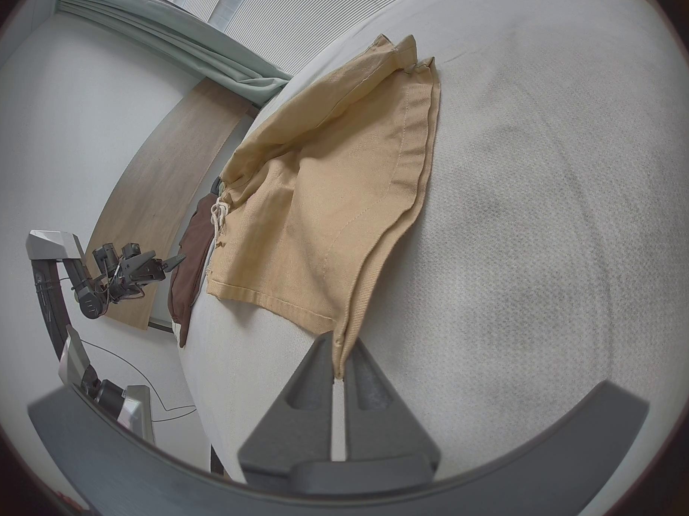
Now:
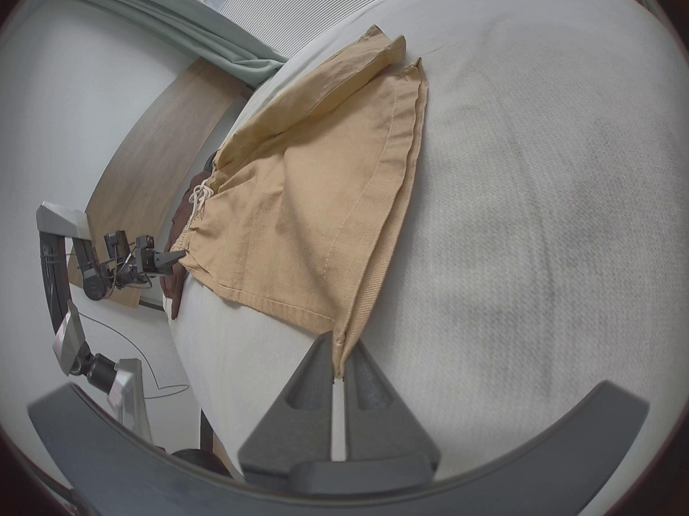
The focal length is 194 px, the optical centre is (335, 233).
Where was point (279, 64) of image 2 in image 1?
[284, 82]
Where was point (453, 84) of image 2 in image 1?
[485, 98]
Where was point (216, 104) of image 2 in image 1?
[223, 124]
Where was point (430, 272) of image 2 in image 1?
[475, 353]
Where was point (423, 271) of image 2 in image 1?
[466, 351]
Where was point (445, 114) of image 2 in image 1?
[482, 137]
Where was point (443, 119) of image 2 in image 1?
[480, 143]
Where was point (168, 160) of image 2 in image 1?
[176, 180]
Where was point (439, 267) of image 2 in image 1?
[486, 346]
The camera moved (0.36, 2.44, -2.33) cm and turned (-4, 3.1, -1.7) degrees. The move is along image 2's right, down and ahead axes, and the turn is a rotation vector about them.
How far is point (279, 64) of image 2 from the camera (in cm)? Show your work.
In image 1: (284, 82)
Lens distortion: too large to triangulate
Depth by eye ~ 90.9 cm
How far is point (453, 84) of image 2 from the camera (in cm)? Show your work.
In image 1: (485, 98)
Lens distortion: too large to triangulate
Depth by eye ~ 11.0 cm
